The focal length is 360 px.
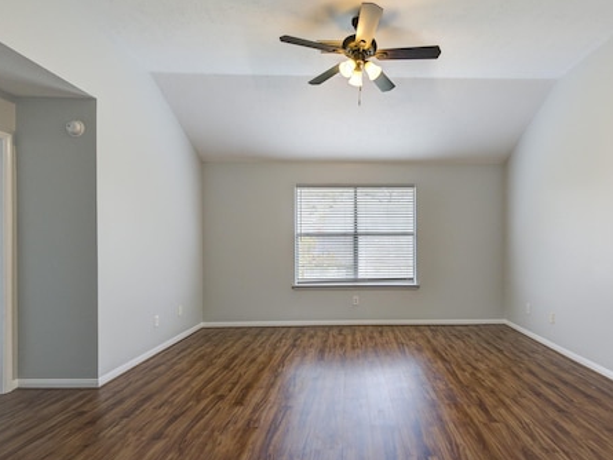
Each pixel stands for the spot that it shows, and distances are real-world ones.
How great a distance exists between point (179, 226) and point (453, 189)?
3.79 meters

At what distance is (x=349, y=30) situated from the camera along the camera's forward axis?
3079 millimetres

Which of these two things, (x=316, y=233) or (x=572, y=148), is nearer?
(x=572, y=148)

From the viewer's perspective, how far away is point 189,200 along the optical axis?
5.06 metres

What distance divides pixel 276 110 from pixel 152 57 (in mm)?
1341

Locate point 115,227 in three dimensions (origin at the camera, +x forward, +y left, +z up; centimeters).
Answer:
(350, 166, 1)

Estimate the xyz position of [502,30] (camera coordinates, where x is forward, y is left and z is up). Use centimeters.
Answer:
(290, -167, 169)

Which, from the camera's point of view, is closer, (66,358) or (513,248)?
(66,358)

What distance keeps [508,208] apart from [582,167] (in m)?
1.61

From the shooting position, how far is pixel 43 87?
311 cm

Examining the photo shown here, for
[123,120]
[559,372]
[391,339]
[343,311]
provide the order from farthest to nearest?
[343,311] → [391,339] → [123,120] → [559,372]

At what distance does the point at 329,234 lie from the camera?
5388 millimetres

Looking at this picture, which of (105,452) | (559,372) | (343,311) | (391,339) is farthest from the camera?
(343,311)

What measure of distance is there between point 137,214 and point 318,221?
95.1 inches

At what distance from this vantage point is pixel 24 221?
10.9ft

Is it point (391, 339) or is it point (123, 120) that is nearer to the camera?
point (123, 120)

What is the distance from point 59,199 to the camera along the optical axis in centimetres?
330

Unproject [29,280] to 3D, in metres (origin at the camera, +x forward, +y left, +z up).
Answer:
(3.30, 2.22, -0.42)

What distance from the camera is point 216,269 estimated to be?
543 centimetres

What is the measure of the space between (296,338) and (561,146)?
3.82 meters

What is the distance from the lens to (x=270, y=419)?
245 centimetres

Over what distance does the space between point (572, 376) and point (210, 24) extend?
434 cm

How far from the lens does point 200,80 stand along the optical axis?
13.8 feet
